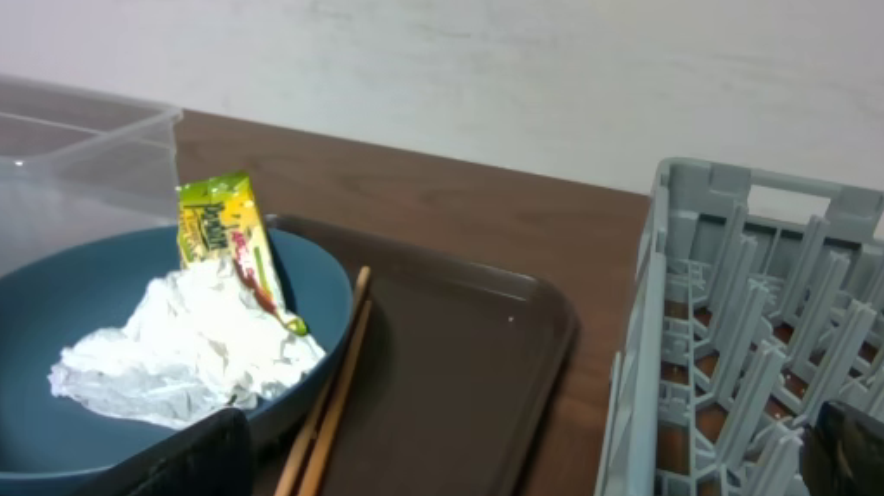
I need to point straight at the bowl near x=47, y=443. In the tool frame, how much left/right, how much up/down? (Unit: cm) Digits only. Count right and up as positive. (-22.8, -12.5)
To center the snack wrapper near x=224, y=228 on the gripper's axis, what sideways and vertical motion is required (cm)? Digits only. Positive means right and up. (-19.2, -6.6)
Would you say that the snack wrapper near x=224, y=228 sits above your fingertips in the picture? yes
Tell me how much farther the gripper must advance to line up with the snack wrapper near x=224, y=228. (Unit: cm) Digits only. 25.8
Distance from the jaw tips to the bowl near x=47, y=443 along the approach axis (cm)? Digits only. 13.1
